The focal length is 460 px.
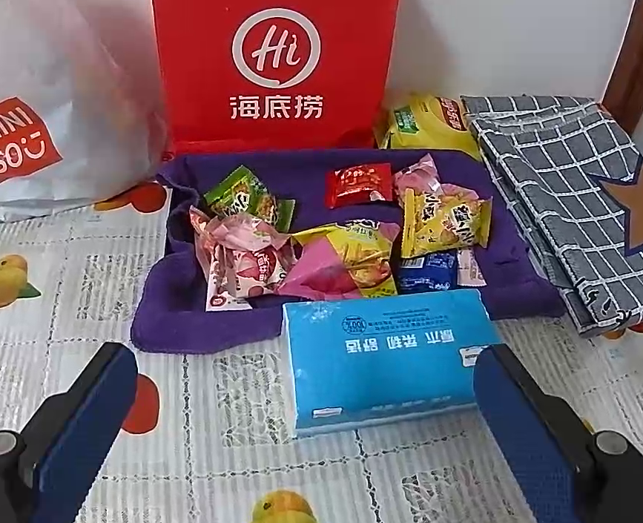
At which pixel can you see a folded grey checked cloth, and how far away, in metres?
[587, 199], 0.491 metres

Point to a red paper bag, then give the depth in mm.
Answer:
[275,35], 386 mm

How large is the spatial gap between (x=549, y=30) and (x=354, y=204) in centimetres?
41.2

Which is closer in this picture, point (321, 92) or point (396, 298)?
point (396, 298)

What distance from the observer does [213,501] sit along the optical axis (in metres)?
0.28

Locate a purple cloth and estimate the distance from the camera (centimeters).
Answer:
[193, 325], 33.7 centimeters

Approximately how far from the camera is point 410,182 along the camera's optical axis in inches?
17.85

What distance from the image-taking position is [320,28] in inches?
15.15

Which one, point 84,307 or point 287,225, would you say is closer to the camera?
point 84,307

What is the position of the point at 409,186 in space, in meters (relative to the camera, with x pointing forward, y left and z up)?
(0.453, -0.089, 0.075)

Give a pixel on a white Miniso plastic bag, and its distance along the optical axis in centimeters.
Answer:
[8, 80], 30.0 centimeters

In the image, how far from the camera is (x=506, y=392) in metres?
0.10

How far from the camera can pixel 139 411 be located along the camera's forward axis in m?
0.32

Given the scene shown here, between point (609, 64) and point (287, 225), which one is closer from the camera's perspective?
point (287, 225)

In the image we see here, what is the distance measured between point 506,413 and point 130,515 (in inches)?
10.95

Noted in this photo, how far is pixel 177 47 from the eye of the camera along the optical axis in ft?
1.24

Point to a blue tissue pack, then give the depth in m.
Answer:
(387, 358), 0.300 m

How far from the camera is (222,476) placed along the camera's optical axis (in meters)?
0.29

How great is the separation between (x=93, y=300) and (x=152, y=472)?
6.64 inches

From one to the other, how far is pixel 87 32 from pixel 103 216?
193mm

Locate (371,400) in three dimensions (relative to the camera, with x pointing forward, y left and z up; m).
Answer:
(0.285, -0.033, -0.090)

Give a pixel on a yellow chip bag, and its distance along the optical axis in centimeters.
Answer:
(424,125), 52.5 centimeters

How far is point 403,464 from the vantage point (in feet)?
1.01
